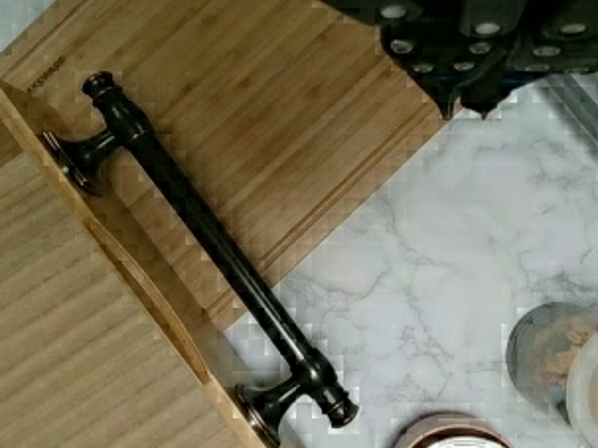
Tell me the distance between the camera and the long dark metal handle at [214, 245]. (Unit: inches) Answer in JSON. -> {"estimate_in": 17.8}
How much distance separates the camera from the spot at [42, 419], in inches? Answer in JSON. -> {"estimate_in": 20.3}
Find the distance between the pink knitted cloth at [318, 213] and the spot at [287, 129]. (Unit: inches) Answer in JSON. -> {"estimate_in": null}
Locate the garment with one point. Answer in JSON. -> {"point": null}
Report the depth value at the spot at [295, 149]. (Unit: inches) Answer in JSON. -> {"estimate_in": 20.4}
